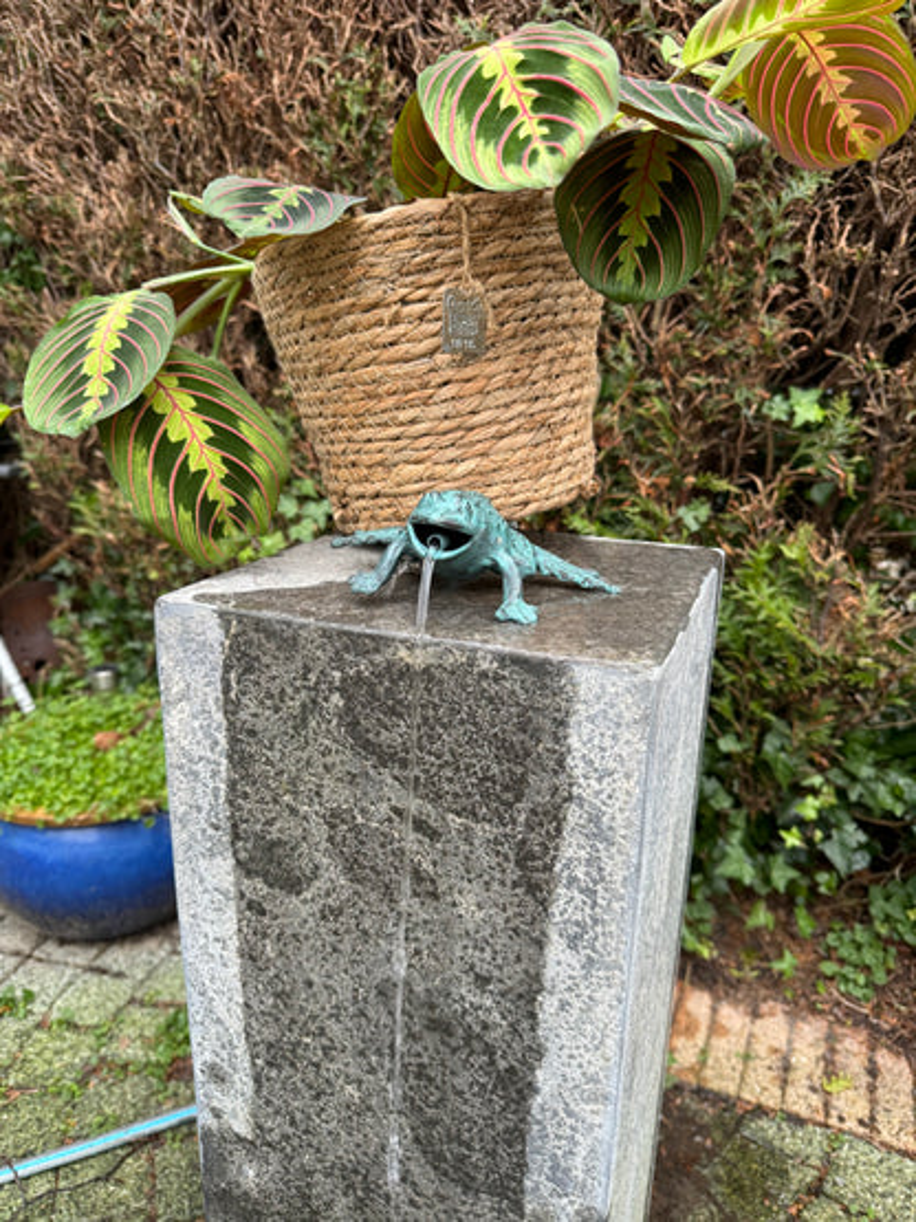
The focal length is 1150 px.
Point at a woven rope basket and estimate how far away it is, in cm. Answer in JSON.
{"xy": [404, 364], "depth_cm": 58.0}
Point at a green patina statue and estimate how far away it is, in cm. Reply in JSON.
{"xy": [467, 551], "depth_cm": 57.4}
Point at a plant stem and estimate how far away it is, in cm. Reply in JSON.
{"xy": [205, 274], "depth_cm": 64.2}
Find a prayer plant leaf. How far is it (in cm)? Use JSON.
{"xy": [197, 459], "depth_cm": 61.3}
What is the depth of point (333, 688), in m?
0.573
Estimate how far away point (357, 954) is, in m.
0.609
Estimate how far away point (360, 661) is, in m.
0.564
